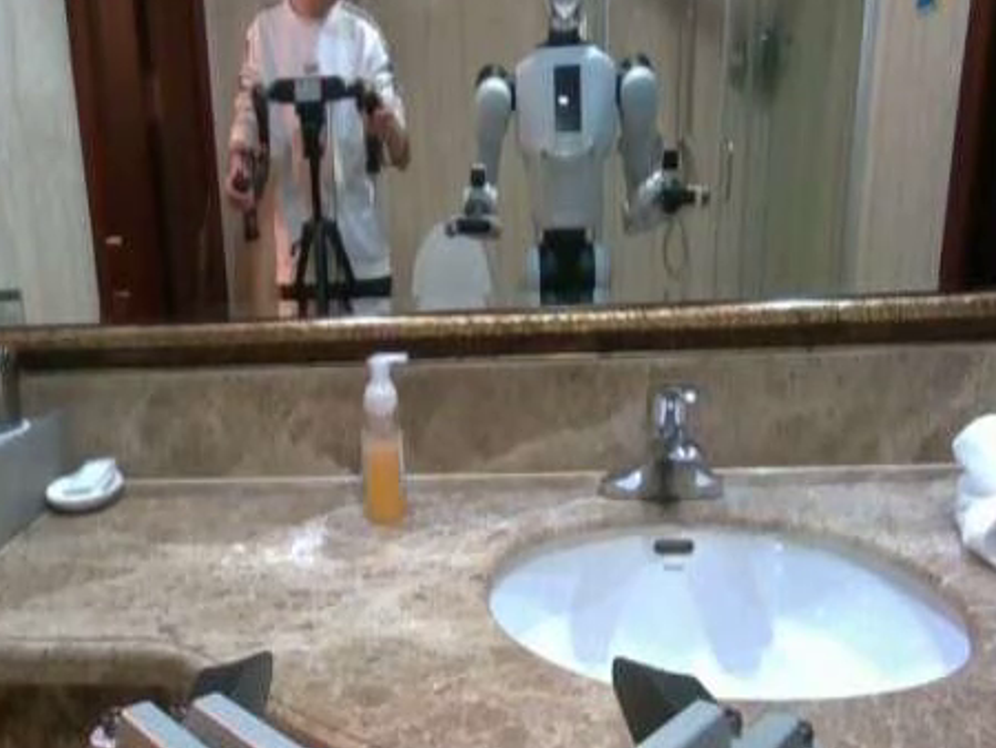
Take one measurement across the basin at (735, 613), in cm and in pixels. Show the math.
Actual size ≈ 46.6 cm
Opposite edges: (490, 613), (957, 613)
Size in pixels = 957 − 490 = 467 px
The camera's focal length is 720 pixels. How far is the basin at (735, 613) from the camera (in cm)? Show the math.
Distance from the camera = focal length × actual size ÷ size in pixels = 720 × 46.6 ÷ 467 = 71.8 cm
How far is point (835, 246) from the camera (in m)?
2.419
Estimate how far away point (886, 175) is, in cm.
214.3
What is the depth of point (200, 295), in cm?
240.6
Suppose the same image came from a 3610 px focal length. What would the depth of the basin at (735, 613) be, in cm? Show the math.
Distance from the camera = focal length × actual size ÷ size in pixels = 3610 × 46.6 ÷ 467 = 360.2 cm
